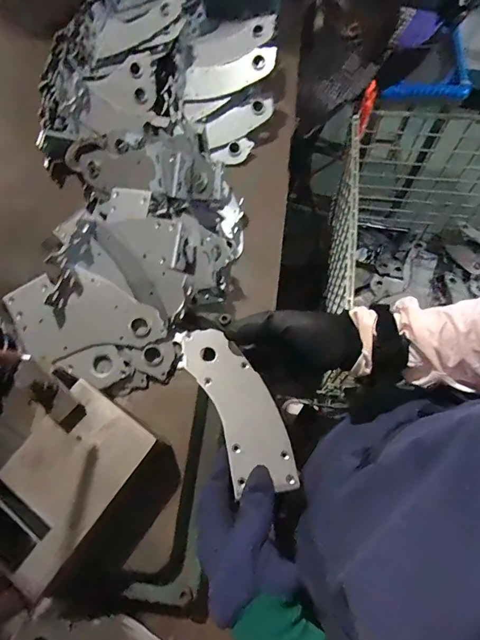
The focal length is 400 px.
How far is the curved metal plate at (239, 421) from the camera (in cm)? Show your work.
Edge pixels: (210, 329), (277, 492)
True span ~ 17.5 cm
Apparent span = sqrt((277 - 210)**2 + (492 - 329)**2) = 176 px
Depth = focal length * true span / apparent span = 400 * 17.5 / 176 = 39.8 cm
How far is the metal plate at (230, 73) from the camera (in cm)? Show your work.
Edge pixels: (184, 88), (275, 62)
True span ~ 17.3 cm
Apparent span = sqrt((275 - 184)**2 + (88 - 62)**2) = 95 px
Depth = focal length * true span / apparent span = 400 * 17.3 / 95 = 72.8 cm
